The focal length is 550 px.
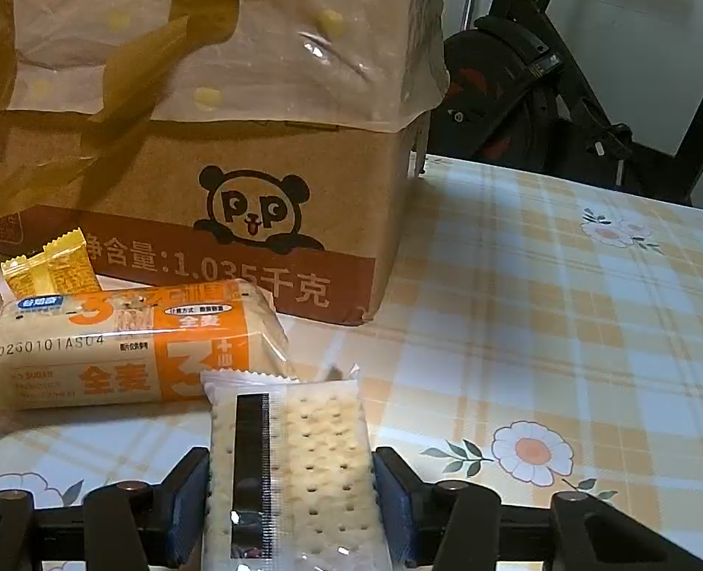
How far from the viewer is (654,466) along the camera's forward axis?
0.556 ft

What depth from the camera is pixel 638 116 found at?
1.181m

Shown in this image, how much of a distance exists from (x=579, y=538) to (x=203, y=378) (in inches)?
5.23

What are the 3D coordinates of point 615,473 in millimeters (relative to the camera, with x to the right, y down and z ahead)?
(94, 63, 167)

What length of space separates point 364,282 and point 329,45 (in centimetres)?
9.3

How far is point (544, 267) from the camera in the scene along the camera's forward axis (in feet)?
0.961

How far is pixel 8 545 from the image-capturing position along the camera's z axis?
0.201 feet

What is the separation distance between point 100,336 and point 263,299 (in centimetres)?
6.1

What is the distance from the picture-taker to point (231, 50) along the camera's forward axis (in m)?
0.179

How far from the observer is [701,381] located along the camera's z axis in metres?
0.213

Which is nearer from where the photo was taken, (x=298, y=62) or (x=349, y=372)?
(x=298, y=62)

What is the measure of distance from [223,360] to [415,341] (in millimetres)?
84

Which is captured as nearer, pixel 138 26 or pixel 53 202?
pixel 138 26

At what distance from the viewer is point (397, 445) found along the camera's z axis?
177 millimetres

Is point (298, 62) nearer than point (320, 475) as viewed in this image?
No

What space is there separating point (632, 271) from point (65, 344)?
300mm

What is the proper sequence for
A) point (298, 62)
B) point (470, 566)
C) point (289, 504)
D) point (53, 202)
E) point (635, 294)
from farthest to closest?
1. point (635, 294)
2. point (53, 202)
3. point (298, 62)
4. point (289, 504)
5. point (470, 566)

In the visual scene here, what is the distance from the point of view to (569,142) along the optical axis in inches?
44.38

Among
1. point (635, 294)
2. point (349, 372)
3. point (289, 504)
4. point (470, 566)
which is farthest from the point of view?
point (635, 294)

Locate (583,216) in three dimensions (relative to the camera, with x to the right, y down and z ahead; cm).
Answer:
(16.8, -5.1, 36.9)

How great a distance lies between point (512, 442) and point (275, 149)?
13.6 cm

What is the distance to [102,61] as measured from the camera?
19.0cm

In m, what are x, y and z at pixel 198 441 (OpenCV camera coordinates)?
(-0.050, 0.052, 0.171)
